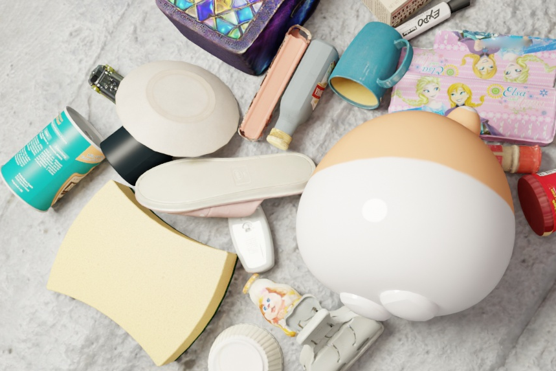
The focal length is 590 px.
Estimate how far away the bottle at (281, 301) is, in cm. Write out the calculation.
Edges: (248, 280), (308, 321)
Real span ≈ 10.7 cm
Apparent span = √((308 - 248)² + (321 - 280)²) = 73 px
Depth = focal length · real span / apparent span = 590 · 10.7 / 73 = 86.5 cm
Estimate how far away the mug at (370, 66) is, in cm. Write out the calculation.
Edges: (397, 31), (344, 100)
Real span ≈ 12.6 cm
Apparent span = √((397 - 344)² + (100 - 31)²) = 87 px
Depth = focal length · real span / apparent span = 590 · 12.6 / 87 = 85.4 cm
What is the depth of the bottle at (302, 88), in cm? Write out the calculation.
Edges: (329, 44), (274, 146)
Real span ≈ 17.5 cm
Apparent span = √((329 - 274)² + (146 - 44)²) = 116 px
Depth = focal length · real span / apparent span = 590 · 17.5 / 116 = 89.0 cm
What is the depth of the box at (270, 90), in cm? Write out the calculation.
Edges: (303, 27), (246, 138)
Real span ≈ 18.9 cm
Apparent span = √((303 - 246)² + (138 - 27)²) = 125 px
Depth = focal length · real span / apparent span = 590 · 18.9 / 125 = 89.2 cm
